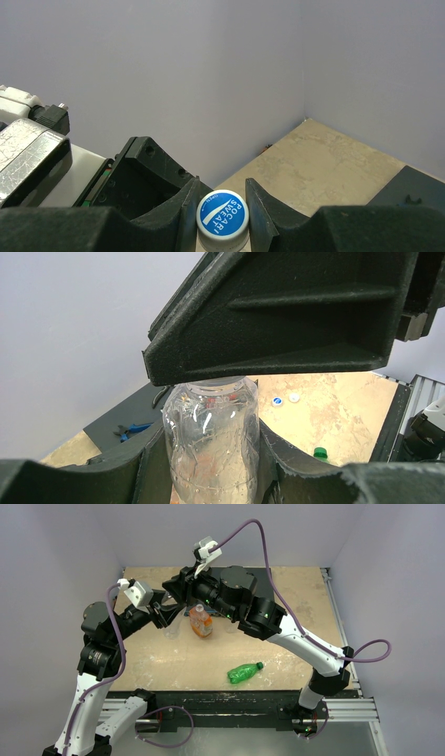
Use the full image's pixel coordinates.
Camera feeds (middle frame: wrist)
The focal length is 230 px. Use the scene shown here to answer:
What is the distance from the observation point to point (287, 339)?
0.273 ft

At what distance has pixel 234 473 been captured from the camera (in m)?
0.100

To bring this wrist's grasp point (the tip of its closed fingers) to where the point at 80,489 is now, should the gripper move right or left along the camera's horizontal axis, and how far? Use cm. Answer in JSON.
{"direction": "left", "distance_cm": 2.3}

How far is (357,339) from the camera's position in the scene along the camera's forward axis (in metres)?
0.084

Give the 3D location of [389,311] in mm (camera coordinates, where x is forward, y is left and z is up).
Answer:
(73, -54, 22)

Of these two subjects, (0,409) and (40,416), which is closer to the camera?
(0,409)

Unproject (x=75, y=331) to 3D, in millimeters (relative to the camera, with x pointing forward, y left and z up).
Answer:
(568, 381, 121)

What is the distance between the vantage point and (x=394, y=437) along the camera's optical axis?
1.951 ft

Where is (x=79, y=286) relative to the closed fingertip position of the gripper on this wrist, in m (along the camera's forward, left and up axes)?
(0.388, 0.341, 0.246)

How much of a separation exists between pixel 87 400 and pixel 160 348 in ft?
2.296

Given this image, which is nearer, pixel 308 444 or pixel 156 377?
pixel 156 377

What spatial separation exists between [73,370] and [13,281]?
0.230 meters

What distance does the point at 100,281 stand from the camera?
0.563 meters

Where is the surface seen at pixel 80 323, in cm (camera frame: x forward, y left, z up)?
(57.0, 36.8, 13.9)

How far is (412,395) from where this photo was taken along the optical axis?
69.0cm

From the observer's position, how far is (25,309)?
1.588 ft

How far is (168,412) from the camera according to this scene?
10.4 cm

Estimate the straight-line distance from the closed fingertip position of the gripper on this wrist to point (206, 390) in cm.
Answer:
5.6

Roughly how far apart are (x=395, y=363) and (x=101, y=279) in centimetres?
93.0

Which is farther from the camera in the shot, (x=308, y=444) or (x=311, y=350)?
(x=308, y=444)

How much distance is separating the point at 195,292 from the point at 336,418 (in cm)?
68.2

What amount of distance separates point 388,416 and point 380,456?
144 mm

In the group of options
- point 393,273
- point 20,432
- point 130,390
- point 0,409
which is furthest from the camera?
point 130,390

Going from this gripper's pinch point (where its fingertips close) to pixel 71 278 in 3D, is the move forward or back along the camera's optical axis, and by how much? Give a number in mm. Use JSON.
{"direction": "forward", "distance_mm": 371}

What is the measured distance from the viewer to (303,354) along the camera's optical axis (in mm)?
84

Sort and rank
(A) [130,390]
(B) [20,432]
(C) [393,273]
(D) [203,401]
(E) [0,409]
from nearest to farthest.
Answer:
(C) [393,273] → (D) [203,401] → (E) [0,409] → (B) [20,432] → (A) [130,390]

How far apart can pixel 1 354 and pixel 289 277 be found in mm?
653
